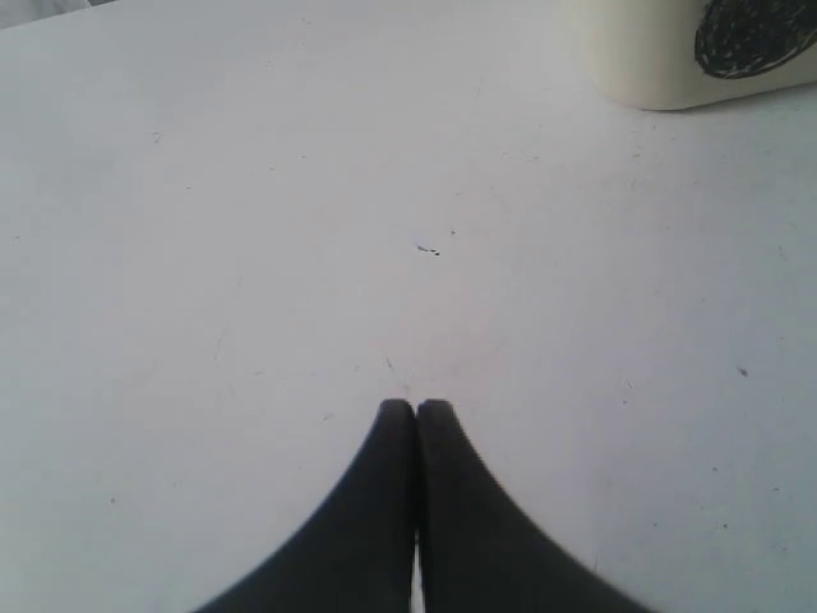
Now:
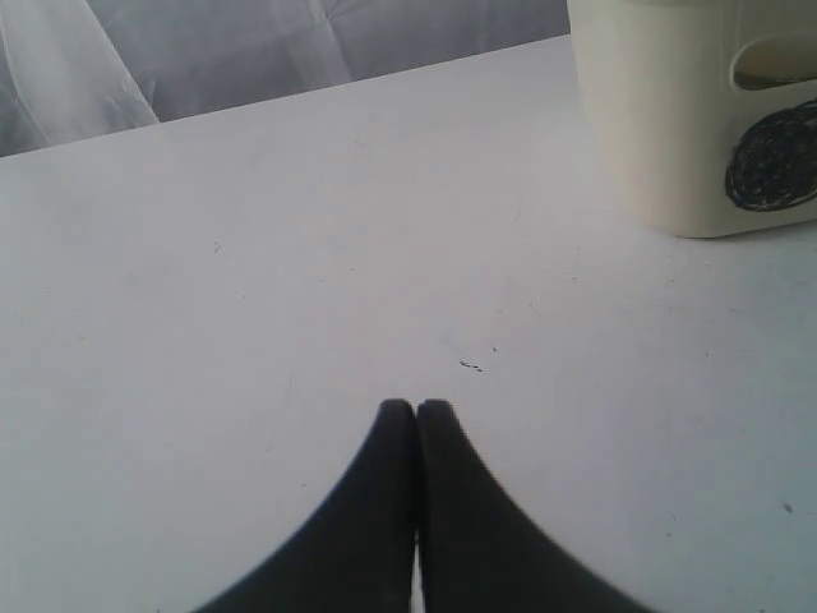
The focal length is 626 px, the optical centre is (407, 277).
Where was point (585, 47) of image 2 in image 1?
out of view
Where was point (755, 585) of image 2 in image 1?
[707, 449]
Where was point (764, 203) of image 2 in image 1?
[734, 69]
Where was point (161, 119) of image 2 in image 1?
[93, 3]
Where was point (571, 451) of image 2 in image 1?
[528, 330]
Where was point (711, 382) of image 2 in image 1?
[672, 257]
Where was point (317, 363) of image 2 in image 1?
[268, 255]
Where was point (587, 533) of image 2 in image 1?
[543, 407]
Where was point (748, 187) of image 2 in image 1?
[719, 50]
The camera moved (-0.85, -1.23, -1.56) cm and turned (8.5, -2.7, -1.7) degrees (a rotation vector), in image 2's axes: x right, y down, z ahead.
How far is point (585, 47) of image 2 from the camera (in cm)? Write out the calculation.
Match in image 1: out of view, so can't triangulate
Depth by eye ≈ 42.9 cm
